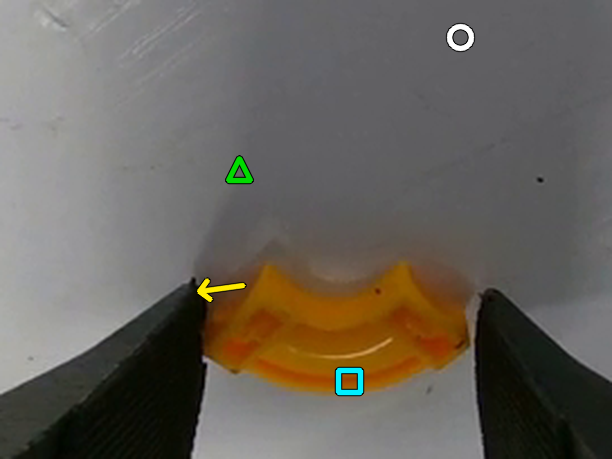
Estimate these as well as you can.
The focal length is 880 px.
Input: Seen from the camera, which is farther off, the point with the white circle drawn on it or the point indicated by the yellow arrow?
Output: the point indicated by the yellow arrow
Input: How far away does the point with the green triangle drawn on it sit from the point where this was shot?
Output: 13.9 cm
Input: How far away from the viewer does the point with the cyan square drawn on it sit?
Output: 15.3 cm
